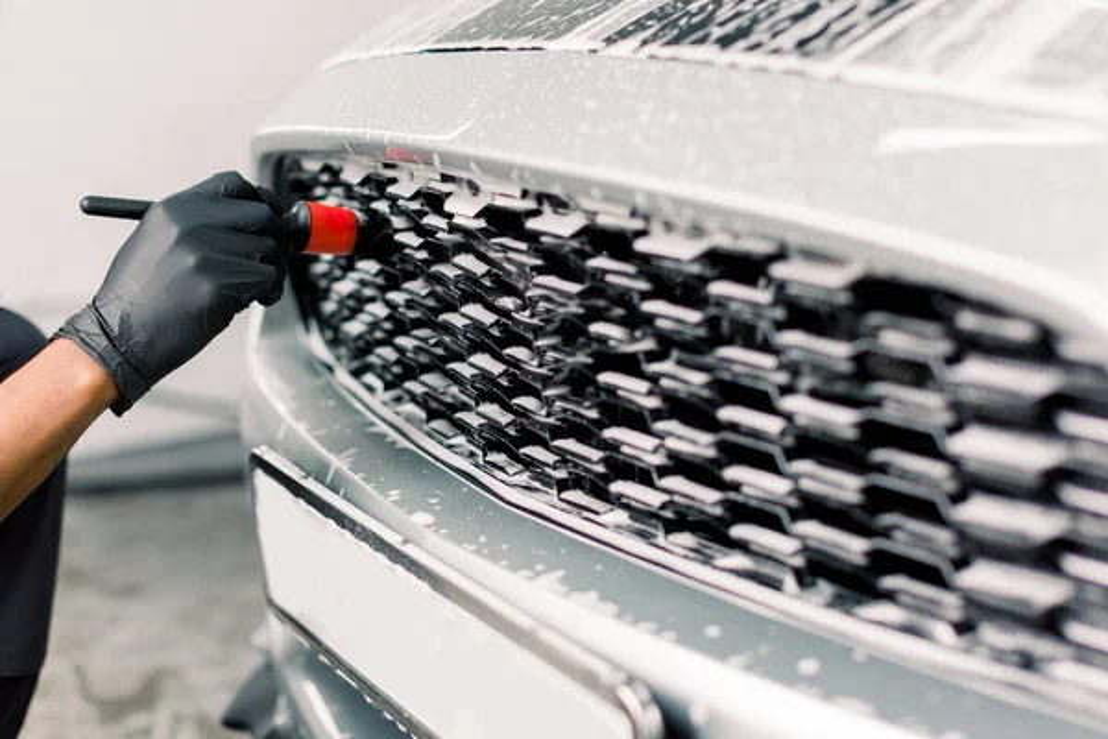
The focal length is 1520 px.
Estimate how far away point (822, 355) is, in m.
0.733
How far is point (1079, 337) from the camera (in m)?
0.663
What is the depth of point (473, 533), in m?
0.901
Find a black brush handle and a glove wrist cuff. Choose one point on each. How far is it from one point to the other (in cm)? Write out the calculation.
Black brush handle: pixel (115, 207), depth ≈ 98.5 cm
Glove wrist cuff: pixel (106, 355), depth ≈ 95.7 cm
Gap across the image ≈ 9.6 cm
Depth gap = 98.5 - 95.7 = 2.8 cm
Distance = sqrt(gap across the image^2 + depth gap^2) = sqrt(9.6^2 + 2.8^2) = 10.0 cm
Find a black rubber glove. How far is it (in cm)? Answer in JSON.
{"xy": [181, 281], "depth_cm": 96.4}
